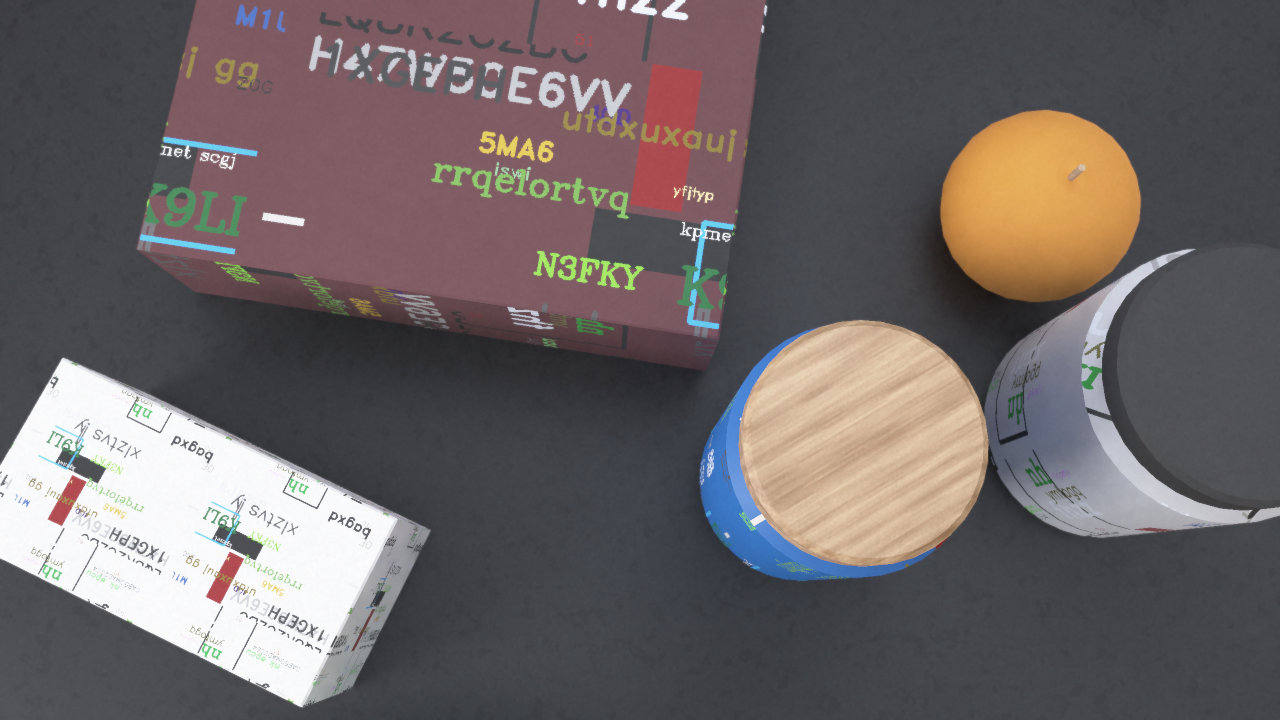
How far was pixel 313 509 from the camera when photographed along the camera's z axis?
38.5 centimetres

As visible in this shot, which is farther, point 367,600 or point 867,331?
point 367,600

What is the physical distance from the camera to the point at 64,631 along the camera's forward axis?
447 mm

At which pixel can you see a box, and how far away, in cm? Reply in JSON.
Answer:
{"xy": [201, 536], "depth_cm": 38.2}

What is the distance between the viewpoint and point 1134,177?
43.3 centimetres

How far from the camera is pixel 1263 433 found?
13.62 inches

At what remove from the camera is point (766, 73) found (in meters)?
0.496

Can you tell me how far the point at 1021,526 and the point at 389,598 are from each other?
0.241 metres

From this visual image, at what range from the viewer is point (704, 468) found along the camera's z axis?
17.13 inches

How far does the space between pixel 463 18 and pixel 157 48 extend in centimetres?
14.7

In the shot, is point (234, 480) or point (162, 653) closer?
point (234, 480)

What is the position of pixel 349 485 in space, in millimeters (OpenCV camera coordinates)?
(-112, 48, 460)

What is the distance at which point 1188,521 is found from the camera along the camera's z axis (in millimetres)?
369

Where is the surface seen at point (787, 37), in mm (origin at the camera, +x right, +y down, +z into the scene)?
(62, -134, 499)

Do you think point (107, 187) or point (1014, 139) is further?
point (107, 187)

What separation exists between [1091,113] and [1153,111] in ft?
0.086

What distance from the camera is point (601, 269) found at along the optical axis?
415mm

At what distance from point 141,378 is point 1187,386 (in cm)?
37.2
